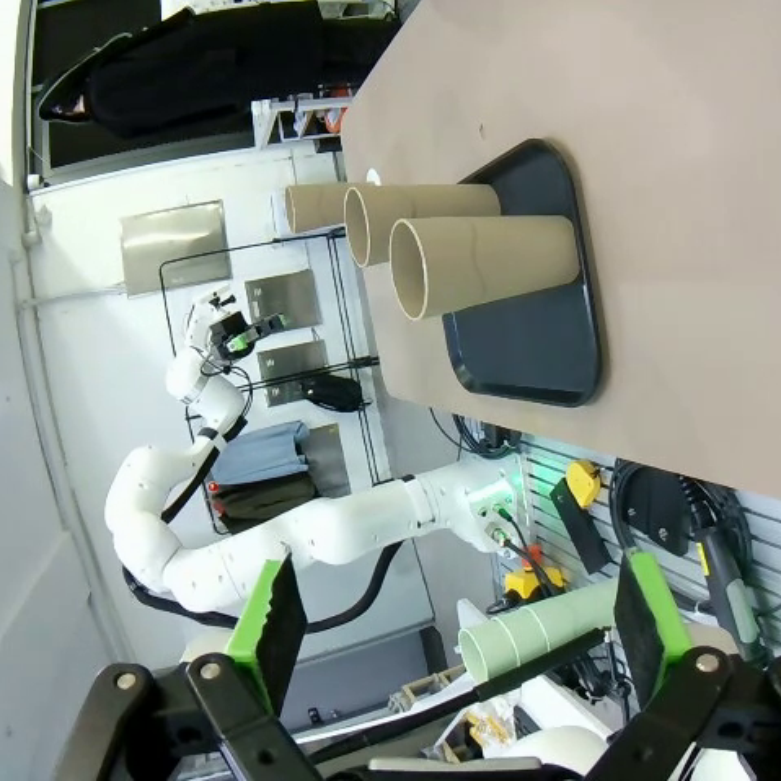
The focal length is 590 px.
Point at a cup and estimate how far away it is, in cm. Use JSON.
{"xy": [452, 266], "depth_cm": 45.7}
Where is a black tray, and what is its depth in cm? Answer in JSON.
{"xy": [529, 348], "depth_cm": 64.7}
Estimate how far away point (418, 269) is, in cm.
52.4
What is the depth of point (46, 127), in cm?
350.3
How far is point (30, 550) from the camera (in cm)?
281.4
